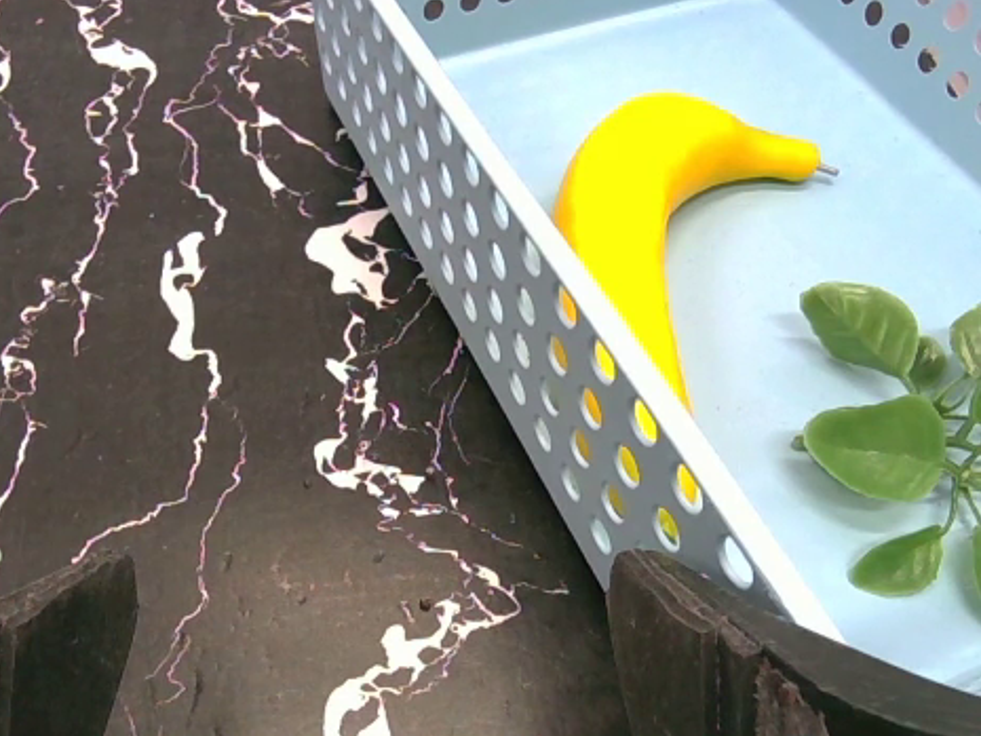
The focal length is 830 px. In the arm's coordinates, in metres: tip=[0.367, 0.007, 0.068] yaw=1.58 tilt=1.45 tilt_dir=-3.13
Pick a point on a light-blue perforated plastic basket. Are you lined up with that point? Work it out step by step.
Light-blue perforated plastic basket: pixel (933, 74)
Spot straight below the gripper: (380, 669)
Offset right in the picture ≈ 0.190 m
Offset up in the picture ≈ 0.199 m
Picture right, in the arm's axes = (cos(yaw), sin(yaw)) = (cos(1.58), sin(1.58)) = (-0.009, 1.000)
Picture up, in the arm's axes = (-sin(yaw), cos(yaw)) = (-1.000, -0.009)
Move = offset right × picture right + offset up × picture up = 0.190 × (-0.009, 1.000) + 0.199 × (-1.000, -0.009) = (-0.201, 0.188) m
Goal = tip + move = (0.367, 0.007) + (-0.201, 0.188) = (0.166, 0.195) m
Distance to move = √((-0.201)² + 0.188²) = 0.275 m
Lined up (within 0.02 m)? 0.275 ≥ 0.02, so no
